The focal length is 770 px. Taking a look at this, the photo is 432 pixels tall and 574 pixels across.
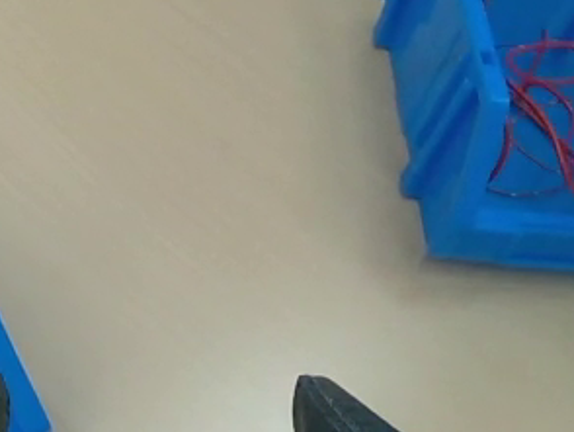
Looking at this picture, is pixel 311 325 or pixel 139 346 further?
pixel 311 325

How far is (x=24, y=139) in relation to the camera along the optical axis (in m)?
0.46

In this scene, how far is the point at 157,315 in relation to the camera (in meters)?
0.41

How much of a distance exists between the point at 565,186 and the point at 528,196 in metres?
0.03

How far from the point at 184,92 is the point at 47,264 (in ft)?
0.53

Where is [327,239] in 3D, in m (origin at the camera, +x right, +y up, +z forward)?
(0.023, -0.015, 0.469)

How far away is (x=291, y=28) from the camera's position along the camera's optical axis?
0.58 m

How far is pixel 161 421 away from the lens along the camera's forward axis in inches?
14.74

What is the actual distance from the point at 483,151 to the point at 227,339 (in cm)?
16.4

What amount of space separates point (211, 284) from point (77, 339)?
0.08 m

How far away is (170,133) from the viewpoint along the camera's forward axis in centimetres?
48.9

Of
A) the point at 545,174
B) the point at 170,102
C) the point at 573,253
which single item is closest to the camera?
the point at 573,253

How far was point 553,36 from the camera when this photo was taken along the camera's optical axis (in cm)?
60.2

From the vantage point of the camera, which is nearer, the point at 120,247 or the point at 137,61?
the point at 120,247

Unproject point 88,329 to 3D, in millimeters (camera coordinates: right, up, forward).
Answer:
(-106, -60, 395)

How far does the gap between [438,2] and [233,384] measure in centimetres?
26.2

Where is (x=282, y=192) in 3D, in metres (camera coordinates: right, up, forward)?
(-0.004, 0.014, 0.482)

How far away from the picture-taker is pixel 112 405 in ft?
1.22

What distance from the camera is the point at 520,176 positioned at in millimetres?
534

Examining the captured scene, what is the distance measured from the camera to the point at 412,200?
1.652ft

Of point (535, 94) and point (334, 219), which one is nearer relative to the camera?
point (334, 219)

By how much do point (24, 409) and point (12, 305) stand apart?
110mm

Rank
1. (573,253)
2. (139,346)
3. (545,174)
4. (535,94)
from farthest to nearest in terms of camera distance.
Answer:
1. (535,94)
2. (545,174)
3. (573,253)
4. (139,346)
